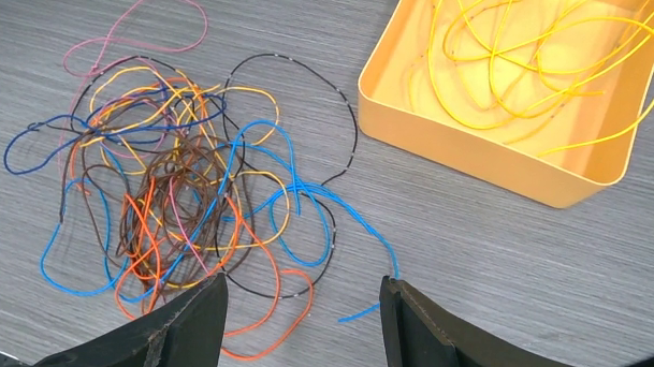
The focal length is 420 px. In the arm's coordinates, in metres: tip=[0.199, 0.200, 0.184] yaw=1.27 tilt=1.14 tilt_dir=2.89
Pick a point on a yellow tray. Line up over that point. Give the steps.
Yellow tray: pixel (560, 178)
Where the gripper would land: (333, 322)
Error right in the picture: about 0.153 m
Error up in the picture: about 0.089 m
Picture right, in the arm's axes = (cos(yaw), sin(yaw)) = (cos(1.27), sin(1.27)) = (0.296, 0.955)
Picture up, in the arm's axes = (-sin(yaw), cos(yaw)) = (-0.955, 0.296)
Move = error right * picture right + error up * picture up = 0.153 * (0.296, 0.955) + 0.089 * (-0.955, 0.296) = (-0.040, 0.172) m
Target = tip + move = (0.199, 0.200) + (-0.040, 0.172) = (0.159, 0.372) m
Distance to move = sqrt((-0.040)^2 + 0.172^2) = 0.177 m
Lined up before moving (within 0.02 m)? 0.177 >= 0.02, so no
